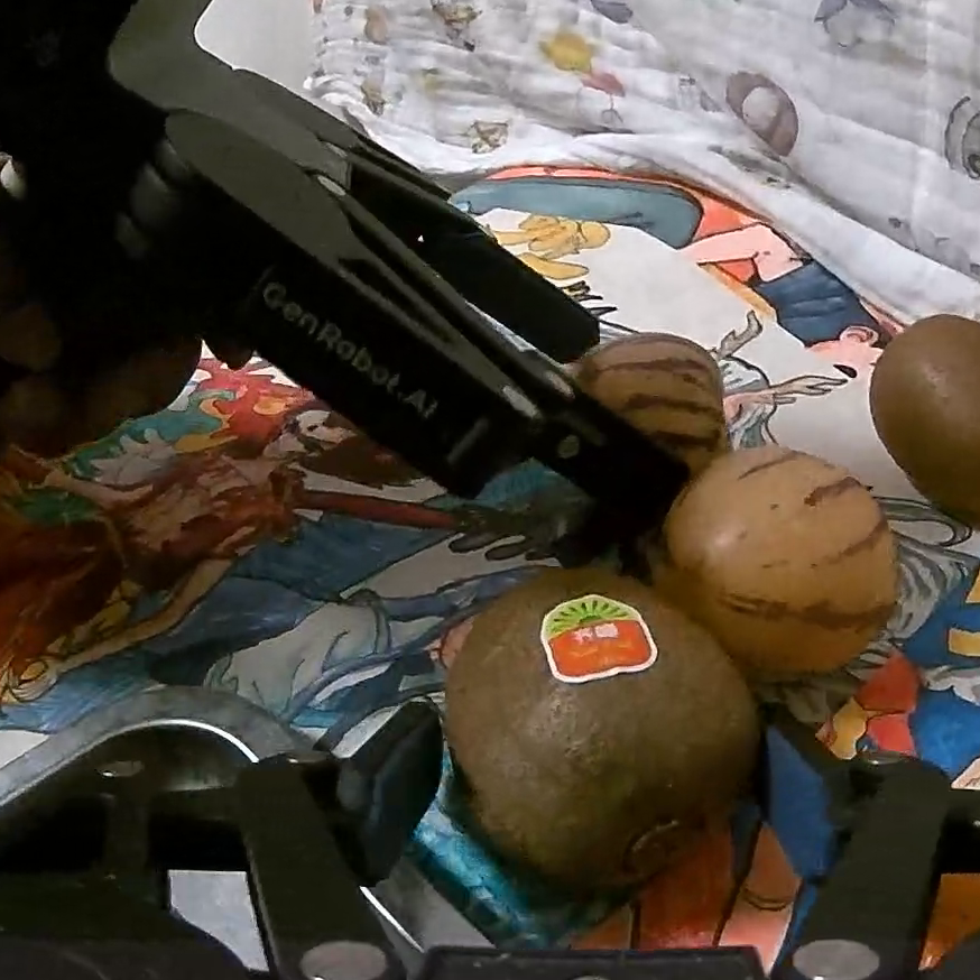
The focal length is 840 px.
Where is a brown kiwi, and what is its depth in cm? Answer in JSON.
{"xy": [591, 782], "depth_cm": 11.7}
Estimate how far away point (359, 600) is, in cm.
20.2
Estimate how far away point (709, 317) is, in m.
0.298
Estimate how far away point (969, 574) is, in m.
0.209
